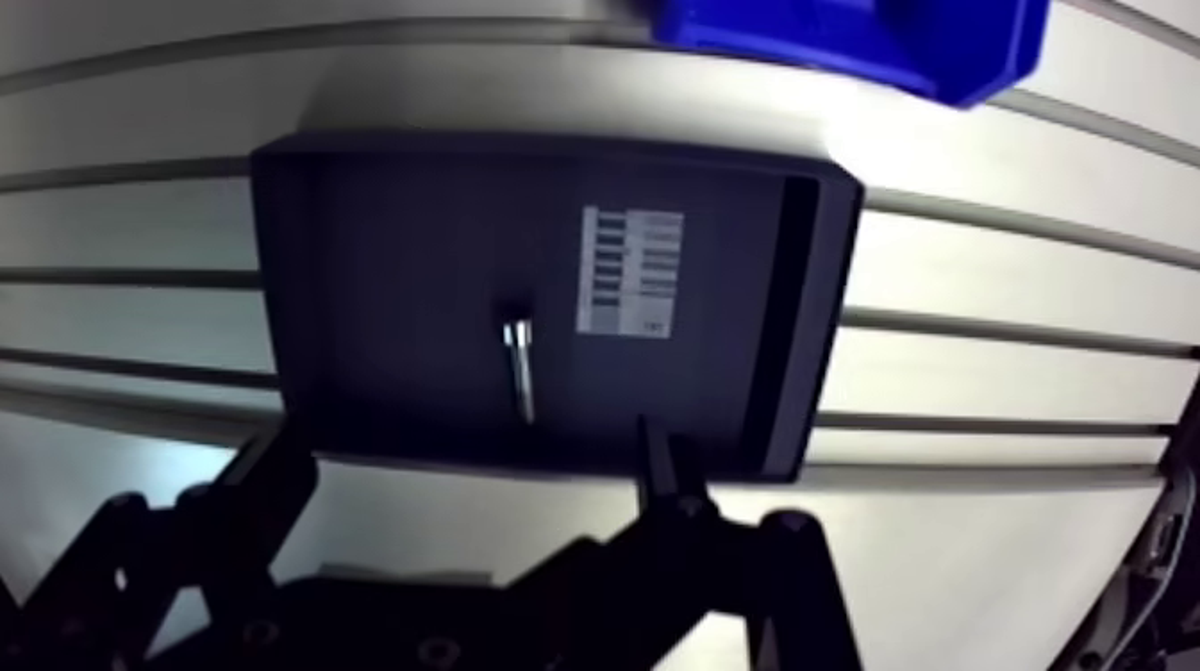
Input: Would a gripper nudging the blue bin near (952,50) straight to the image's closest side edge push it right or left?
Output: right
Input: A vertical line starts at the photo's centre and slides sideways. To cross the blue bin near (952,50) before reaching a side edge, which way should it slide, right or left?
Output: right
